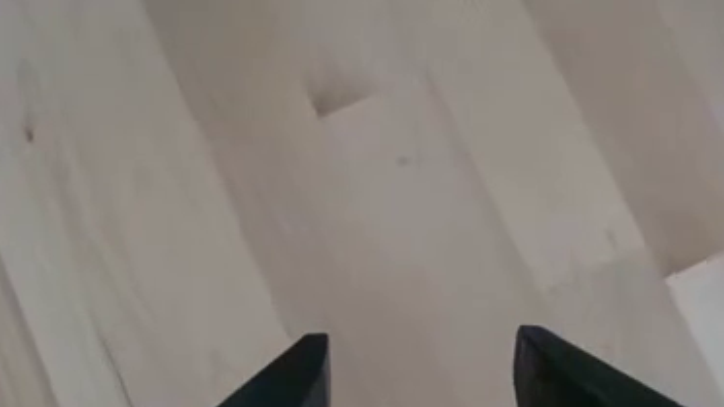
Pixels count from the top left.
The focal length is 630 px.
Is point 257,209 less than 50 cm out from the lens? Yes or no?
yes
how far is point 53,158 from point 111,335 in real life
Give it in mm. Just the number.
76
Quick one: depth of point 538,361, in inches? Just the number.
3.5
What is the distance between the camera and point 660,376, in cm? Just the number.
23.3
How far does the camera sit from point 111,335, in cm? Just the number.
24.5
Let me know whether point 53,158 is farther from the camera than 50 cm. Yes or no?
no
